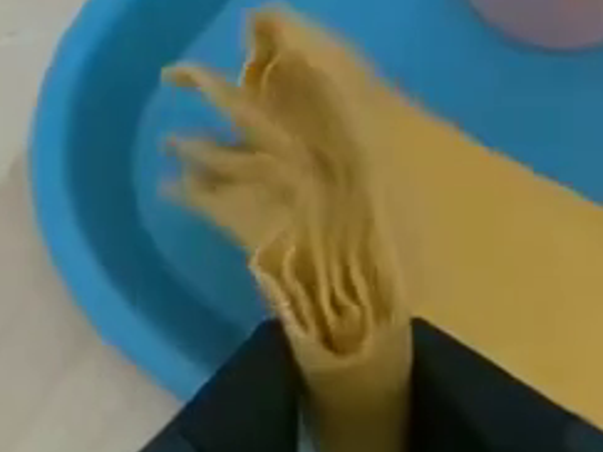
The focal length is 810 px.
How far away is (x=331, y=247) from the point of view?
0.103 meters

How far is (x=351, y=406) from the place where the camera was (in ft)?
0.306

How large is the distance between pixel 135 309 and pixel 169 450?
0.119 meters

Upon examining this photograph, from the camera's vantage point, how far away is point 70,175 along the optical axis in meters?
0.195

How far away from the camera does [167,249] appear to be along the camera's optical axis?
0.210 m

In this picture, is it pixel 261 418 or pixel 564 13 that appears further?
pixel 564 13

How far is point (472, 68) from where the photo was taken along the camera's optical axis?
0.742 feet

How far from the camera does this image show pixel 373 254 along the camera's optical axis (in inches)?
3.95

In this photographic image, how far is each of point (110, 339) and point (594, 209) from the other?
121mm

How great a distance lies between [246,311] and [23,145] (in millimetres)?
78

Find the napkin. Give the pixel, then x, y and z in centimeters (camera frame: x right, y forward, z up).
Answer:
(328, 286), at (0.3, 10.0, -0.7)

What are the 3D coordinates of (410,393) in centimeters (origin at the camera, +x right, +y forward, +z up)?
(1.2, 9.3, -1.9)

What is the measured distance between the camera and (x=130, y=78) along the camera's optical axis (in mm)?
215

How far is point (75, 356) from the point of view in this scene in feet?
0.668

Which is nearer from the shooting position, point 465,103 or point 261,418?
point 261,418

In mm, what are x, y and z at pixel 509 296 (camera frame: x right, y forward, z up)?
(48, 189, -16)

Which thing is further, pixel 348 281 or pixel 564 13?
pixel 564 13

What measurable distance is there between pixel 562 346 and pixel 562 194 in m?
0.038
